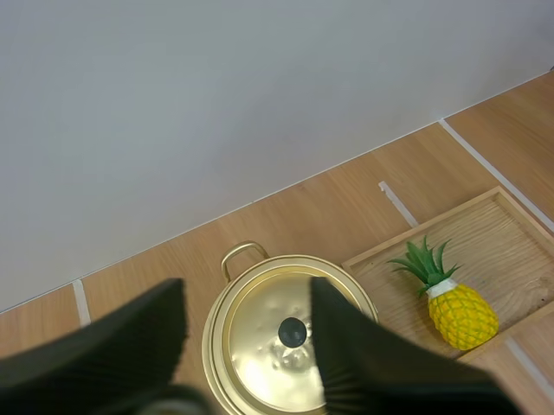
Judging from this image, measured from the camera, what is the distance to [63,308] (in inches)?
17.19

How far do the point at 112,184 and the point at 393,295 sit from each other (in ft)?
1.14

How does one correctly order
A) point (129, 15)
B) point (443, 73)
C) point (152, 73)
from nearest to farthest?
1. point (129, 15)
2. point (152, 73)
3. point (443, 73)

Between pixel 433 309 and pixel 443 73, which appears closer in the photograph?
pixel 433 309

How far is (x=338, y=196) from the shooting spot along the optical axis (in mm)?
507

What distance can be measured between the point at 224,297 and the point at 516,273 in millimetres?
368

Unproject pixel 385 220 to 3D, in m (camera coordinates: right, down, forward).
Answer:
(0.147, 0.020, 0.484)

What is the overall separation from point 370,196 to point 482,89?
0.916 ft

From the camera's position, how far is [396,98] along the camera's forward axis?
1.493 ft

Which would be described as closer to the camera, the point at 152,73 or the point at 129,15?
the point at 129,15

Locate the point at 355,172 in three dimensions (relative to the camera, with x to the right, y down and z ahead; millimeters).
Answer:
(113, -54, 529)

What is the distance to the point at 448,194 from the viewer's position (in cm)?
50.1

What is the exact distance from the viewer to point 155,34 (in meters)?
0.24

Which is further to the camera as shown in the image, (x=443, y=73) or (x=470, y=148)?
(x=470, y=148)

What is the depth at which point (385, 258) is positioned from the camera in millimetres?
445

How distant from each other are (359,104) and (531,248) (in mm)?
299

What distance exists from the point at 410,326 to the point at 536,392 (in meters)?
0.14

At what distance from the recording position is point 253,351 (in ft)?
1.09

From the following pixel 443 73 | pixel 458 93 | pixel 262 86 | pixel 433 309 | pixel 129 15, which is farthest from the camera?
pixel 458 93

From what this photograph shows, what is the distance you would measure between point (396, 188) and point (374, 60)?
8.12 inches

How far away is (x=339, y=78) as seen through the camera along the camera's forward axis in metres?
0.37

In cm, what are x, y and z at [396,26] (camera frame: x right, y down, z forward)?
(11.8, -18.7, 34.6)

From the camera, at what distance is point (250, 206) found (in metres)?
0.51
